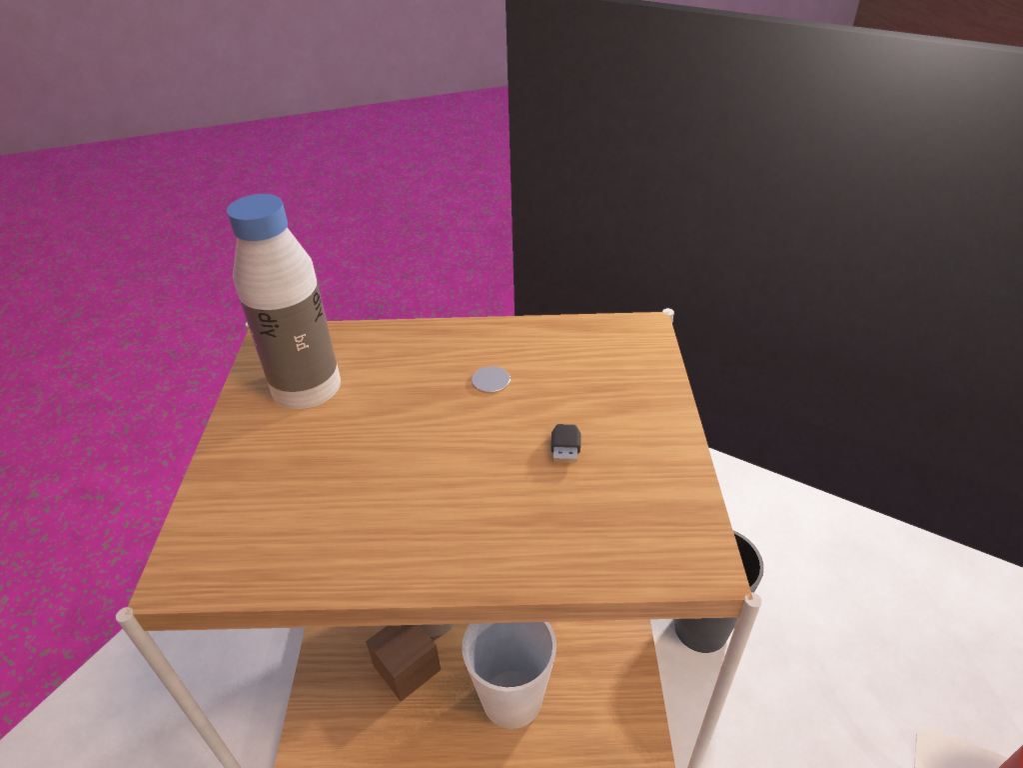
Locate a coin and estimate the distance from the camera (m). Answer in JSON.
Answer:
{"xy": [491, 379], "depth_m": 0.484}

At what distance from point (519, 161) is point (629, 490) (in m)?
0.71

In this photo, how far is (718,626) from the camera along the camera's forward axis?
605 millimetres

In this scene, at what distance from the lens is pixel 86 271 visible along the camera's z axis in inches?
95.00

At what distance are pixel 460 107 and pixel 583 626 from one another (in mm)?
3183

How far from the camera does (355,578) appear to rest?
14.67 inches

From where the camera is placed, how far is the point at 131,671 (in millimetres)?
646

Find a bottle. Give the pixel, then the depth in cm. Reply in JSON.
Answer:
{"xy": [282, 304], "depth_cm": 41.7}

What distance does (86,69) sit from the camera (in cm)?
304.7

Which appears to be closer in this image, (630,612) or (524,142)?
(630,612)

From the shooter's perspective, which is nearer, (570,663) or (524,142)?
(570,663)

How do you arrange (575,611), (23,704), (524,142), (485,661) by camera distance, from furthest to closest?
(23,704) > (524,142) > (485,661) > (575,611)

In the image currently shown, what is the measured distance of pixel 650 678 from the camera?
2.007 feet

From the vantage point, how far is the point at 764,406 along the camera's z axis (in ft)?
3.38

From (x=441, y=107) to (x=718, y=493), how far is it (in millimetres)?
3351

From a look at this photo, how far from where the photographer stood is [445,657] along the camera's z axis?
2.070 ft

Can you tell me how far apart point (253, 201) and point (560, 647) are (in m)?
0.45

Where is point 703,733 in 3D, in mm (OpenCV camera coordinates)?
(121, 219, 453)

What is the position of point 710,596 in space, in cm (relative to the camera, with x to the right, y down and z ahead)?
(9.9, 10.6, 35.9)
